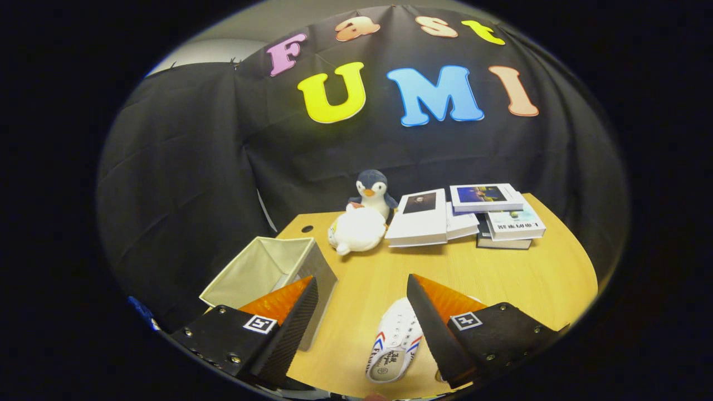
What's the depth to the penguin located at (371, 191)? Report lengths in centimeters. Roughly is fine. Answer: 59 cm
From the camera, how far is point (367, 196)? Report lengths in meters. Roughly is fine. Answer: 0.61 m
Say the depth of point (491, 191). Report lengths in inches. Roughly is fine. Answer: 20 in
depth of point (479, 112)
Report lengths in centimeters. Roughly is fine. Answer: 52 cm
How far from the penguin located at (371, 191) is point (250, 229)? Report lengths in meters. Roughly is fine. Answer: 0.85 m
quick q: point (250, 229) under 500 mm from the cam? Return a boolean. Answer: False
